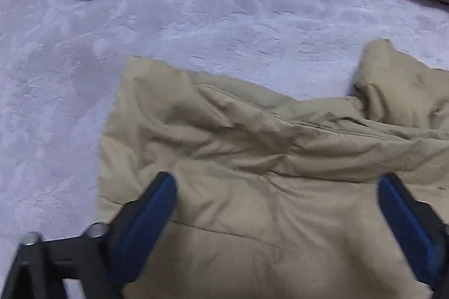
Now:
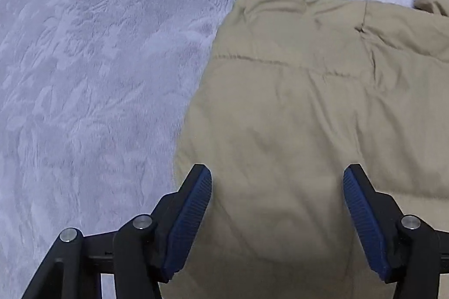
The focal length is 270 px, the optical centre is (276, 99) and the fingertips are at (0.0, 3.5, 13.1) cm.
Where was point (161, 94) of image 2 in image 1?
[87, 188]
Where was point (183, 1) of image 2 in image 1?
[110, 84]
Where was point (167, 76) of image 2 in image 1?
[91, 171]
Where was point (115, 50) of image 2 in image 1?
[49, 133]
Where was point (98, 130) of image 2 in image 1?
[38, 213]
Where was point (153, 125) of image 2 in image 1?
[82, 217]
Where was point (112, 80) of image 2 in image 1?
[47, 166]
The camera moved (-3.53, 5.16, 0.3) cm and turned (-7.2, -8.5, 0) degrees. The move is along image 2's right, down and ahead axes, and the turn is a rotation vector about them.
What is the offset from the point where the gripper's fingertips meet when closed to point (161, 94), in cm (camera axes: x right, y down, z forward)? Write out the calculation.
In image 1: (87, 188)
Lens distortion: too large to triangulate
Depth by eye ≈ 19.7 cm
Right of the camera ≈ -8.9 cm
Down from the camera ≈ -0.4 cm
Offset = (right, down, depth) − fingertips = (-8.9, -0.4, 19.7) − (0.0, 3.5, 13.1) = (-8.9, -3.9, 6.6) cm
Would the fingertips close on that exact spot? no
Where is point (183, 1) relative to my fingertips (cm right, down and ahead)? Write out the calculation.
In image 1: (110, 84)
Lens distortion: too large to triangulate
Depth by eye ≈ 23.7 cm
Right of the camera ≈ -9.0 cm
Down from the camera ≈ -9.5 cm
Offset = (right, down, depth) − fingertips = (-9.0, -9.5, 23.7) − (0.0, 3.5, 13.1) = (-9.0, -13.0, 10.6) cm
Would the fingertips close on that exact spot? no
